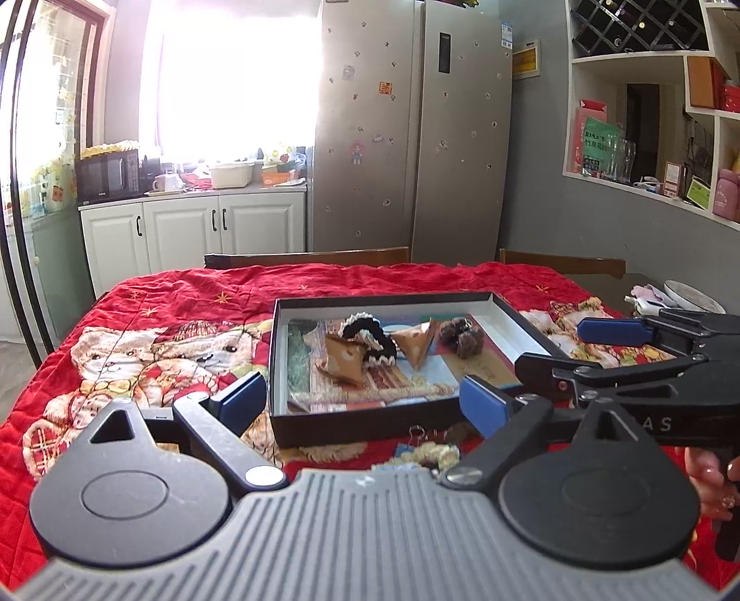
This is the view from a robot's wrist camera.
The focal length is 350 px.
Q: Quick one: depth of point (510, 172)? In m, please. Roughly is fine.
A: About 1.55 metres.
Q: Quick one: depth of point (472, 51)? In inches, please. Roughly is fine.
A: Somewhere near 48 inches.
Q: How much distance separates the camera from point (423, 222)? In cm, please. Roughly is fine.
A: Estimated at 152 centimetres.
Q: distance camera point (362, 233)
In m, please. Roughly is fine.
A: Depth: 1.49 metres.
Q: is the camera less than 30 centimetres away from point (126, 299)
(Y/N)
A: N
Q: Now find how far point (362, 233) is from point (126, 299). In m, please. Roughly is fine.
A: Around 1.11 metres, point to point.
